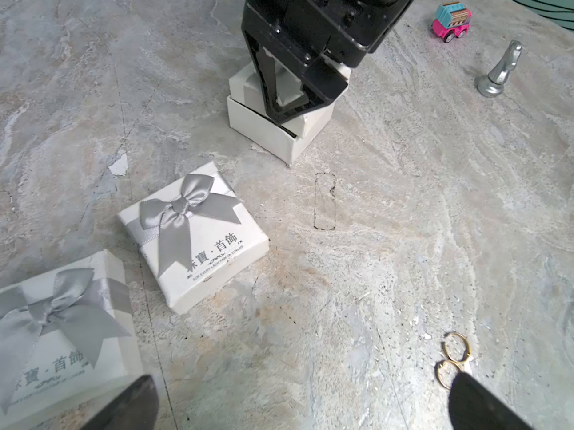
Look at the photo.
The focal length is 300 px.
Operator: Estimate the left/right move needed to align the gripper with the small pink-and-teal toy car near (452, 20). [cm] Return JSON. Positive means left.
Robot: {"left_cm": -18.4}
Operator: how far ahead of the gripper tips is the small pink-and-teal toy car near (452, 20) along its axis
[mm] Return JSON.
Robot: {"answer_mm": 365}
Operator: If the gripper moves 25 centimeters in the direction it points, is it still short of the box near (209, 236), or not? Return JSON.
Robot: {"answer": false}
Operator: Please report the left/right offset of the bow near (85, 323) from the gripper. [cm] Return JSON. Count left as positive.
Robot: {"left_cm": 12.1}
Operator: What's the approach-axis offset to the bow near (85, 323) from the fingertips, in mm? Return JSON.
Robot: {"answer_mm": 60}
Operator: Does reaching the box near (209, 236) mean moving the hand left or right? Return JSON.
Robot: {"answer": "left"}
